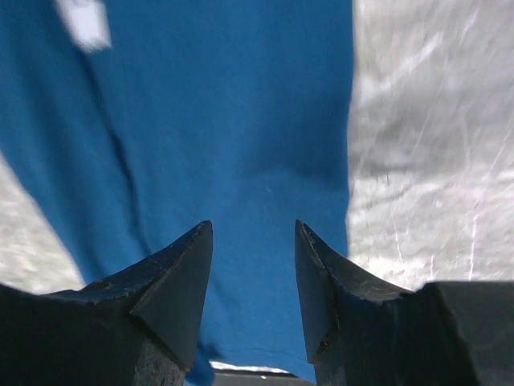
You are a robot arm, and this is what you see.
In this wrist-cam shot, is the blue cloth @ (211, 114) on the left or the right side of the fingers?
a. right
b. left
b. left
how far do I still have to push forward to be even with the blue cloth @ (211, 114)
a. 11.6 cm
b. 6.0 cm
b. 6.0 cm
